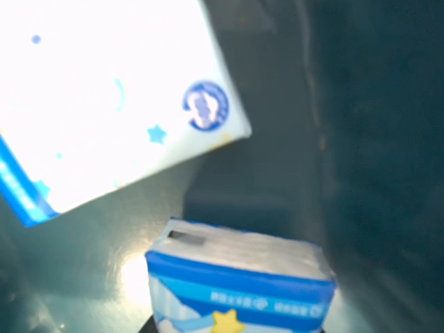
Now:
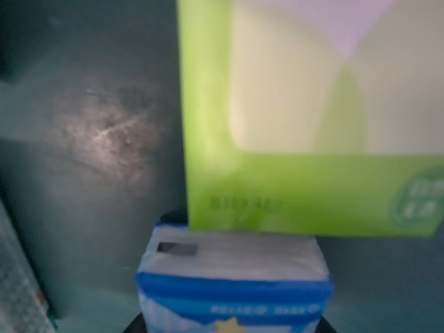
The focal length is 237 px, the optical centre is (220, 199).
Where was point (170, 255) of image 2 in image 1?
moved
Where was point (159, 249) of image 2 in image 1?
moved
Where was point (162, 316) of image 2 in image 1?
moved
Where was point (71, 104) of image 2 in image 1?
out of view
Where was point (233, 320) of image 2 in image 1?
moved
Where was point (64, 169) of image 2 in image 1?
out of view
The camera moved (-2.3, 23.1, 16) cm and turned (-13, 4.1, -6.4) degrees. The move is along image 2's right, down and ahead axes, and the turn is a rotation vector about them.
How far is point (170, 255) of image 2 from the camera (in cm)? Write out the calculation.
Same point in image 1: it moved, so can't triangulate
Depth by eye ≈ 6.6 cm
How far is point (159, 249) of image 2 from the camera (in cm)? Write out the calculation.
Same point in image 1: it moved, so can't triangulate
Depth by eye ≈ 6.7 cm
